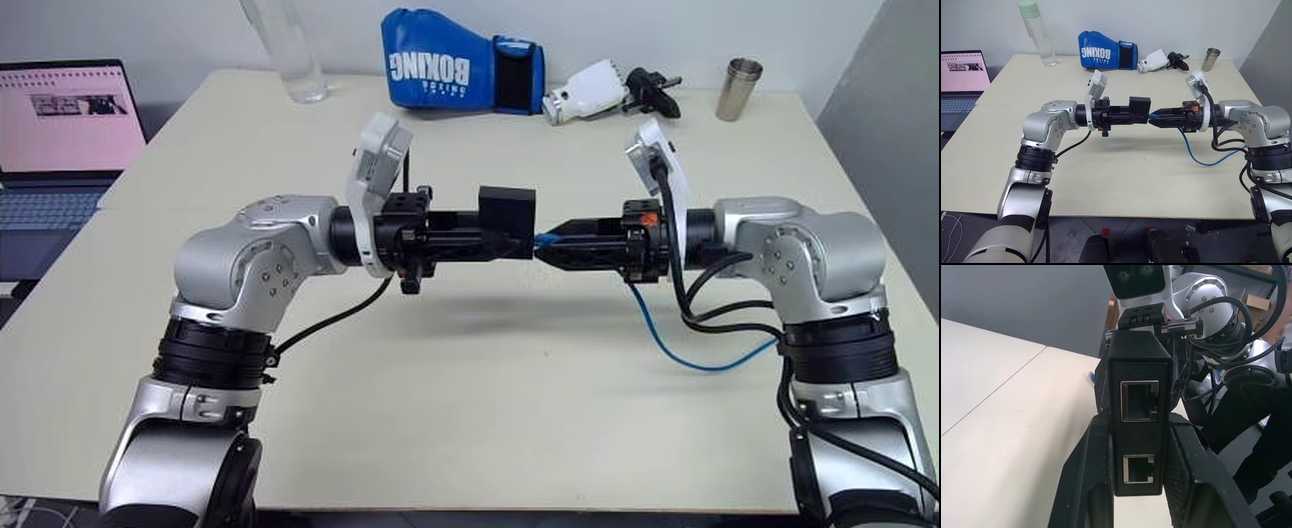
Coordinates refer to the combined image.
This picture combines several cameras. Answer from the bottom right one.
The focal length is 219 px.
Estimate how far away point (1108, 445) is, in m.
0.071
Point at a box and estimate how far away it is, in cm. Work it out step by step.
Pixel: (1139, 424)
Edge pixels: (1110, 413), (1167, 414)
Span in pixels = sqrt((1167 - 1110)**2 + (414 - 413)**2) = 57 px
True span ~ 2.0 cm
Depth = focal length * true span / span in pixels = 219 * 2.0 / 57 = 7.7 cm
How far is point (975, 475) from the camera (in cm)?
25.1
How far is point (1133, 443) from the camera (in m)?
0.077
